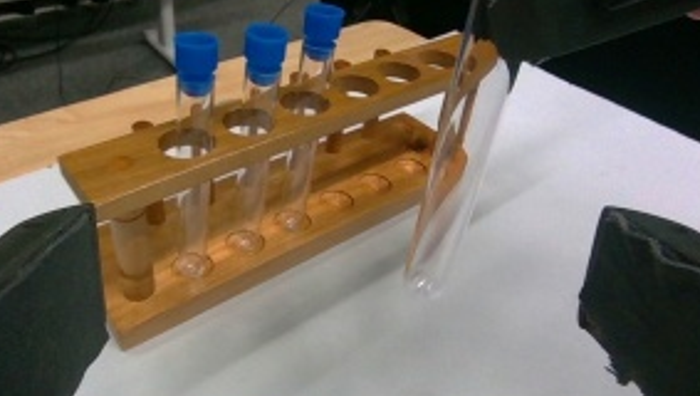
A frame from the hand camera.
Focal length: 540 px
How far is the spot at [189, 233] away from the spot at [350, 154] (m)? 0.135
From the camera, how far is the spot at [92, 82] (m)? 1.586
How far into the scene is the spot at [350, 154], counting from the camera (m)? 0.341
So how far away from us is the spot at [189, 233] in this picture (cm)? 23.4
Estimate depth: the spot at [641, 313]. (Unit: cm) 8.3
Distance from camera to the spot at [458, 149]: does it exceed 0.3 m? no
